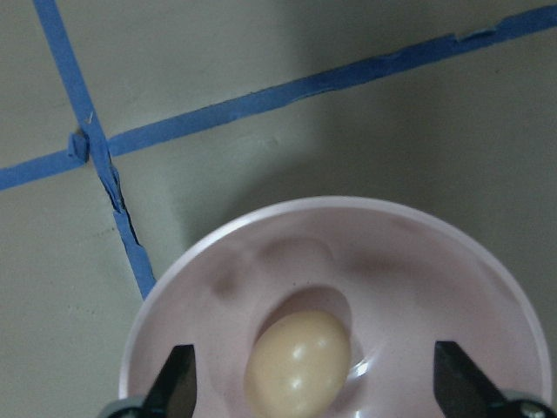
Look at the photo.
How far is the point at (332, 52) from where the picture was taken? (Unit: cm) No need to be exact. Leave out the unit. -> 19
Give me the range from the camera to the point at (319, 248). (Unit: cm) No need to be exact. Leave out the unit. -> 19
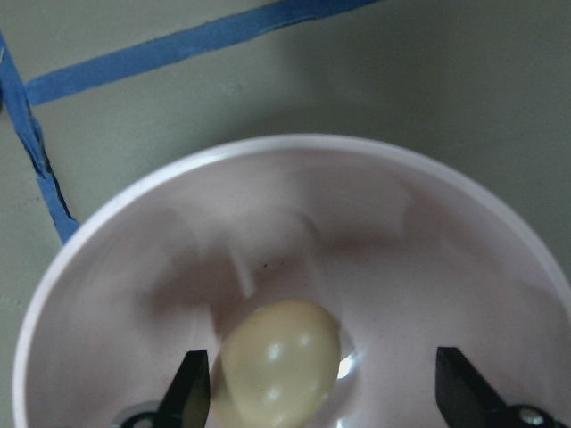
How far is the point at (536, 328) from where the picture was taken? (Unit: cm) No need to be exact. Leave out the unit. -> 11
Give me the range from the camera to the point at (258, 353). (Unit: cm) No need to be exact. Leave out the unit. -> 14
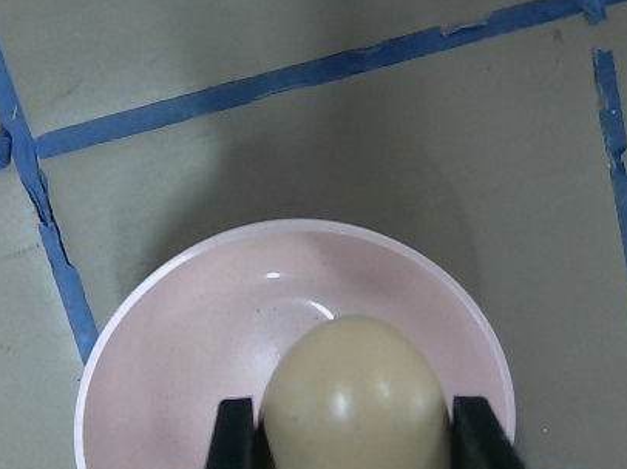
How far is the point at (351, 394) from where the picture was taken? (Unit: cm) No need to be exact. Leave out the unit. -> 15
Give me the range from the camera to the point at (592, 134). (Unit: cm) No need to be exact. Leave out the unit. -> 31
